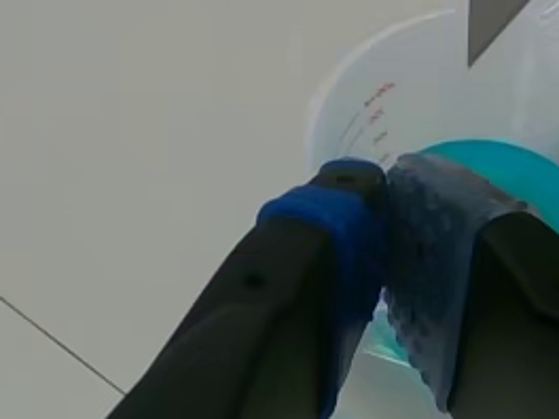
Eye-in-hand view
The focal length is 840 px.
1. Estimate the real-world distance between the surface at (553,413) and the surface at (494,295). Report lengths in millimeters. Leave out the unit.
16
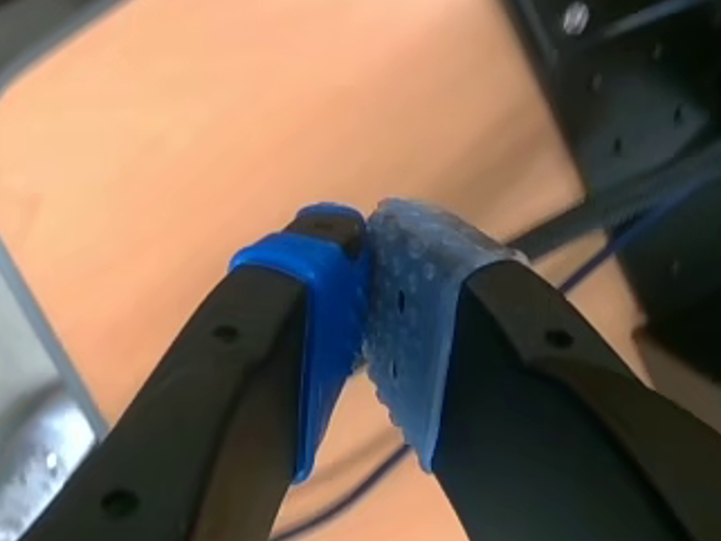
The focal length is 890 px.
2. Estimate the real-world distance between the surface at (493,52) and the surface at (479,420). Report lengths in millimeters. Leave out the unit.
308
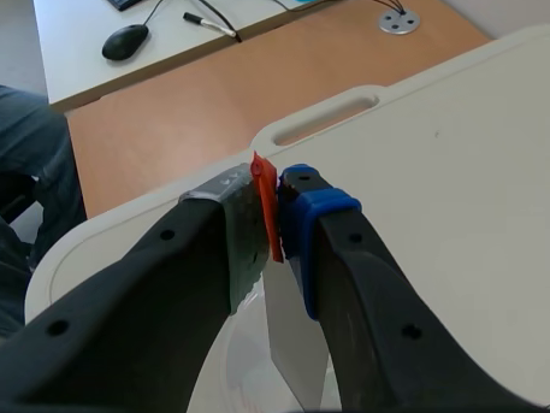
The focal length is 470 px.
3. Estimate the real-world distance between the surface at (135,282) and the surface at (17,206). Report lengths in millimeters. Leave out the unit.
1242
